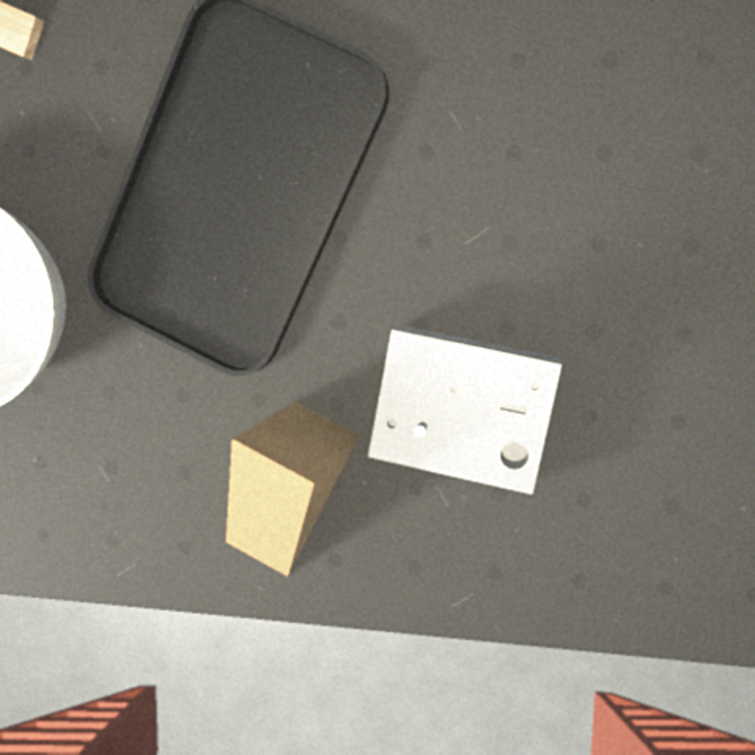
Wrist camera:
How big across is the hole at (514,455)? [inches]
0.7

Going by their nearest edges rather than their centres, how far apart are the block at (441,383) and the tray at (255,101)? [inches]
2.6

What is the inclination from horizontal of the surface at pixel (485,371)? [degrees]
0

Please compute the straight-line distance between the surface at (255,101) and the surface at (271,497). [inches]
10.0

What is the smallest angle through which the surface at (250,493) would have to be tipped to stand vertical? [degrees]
43

